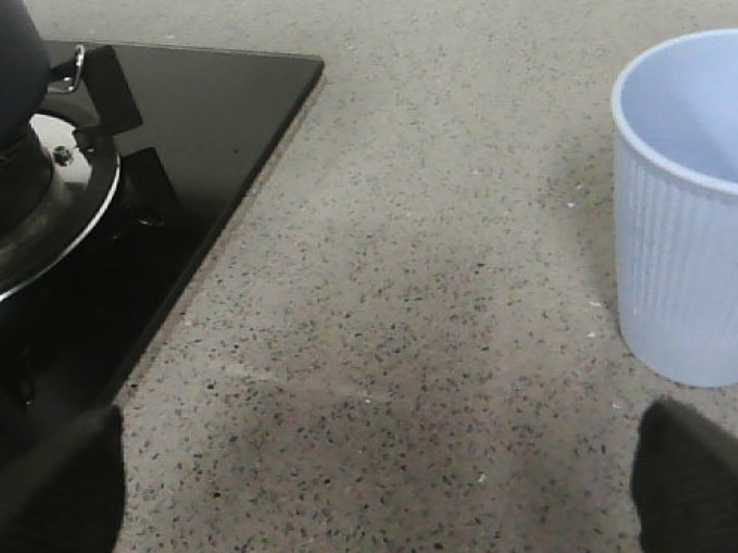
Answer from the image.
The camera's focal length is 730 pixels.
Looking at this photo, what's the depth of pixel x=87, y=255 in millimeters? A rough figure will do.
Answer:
358 mm
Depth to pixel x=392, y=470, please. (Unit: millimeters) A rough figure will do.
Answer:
266 mm
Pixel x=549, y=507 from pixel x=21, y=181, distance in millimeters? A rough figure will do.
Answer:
290 mm
